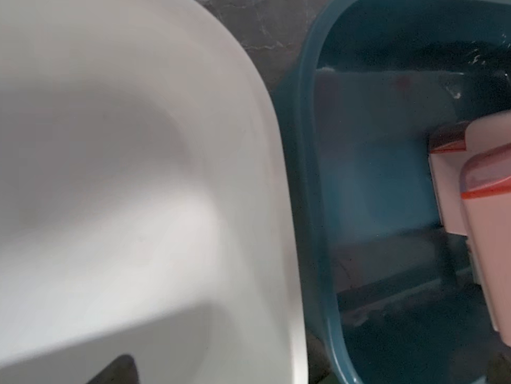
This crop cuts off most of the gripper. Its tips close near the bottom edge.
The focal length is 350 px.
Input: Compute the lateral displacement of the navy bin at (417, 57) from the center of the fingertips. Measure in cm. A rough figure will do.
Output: 7 centimetres to the right.
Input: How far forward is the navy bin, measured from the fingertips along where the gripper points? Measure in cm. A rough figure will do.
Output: 16 centimetres.
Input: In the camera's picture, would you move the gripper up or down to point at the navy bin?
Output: Up.
